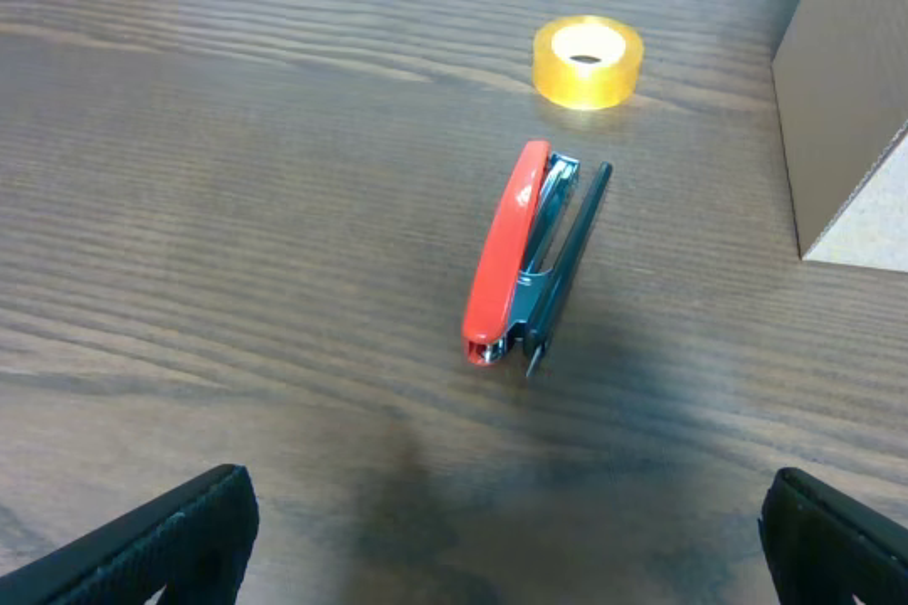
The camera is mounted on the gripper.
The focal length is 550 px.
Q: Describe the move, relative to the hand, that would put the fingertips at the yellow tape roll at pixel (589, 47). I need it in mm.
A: Right by 44 millimeters / up by 67 millimeters / forward by 243 millimeters
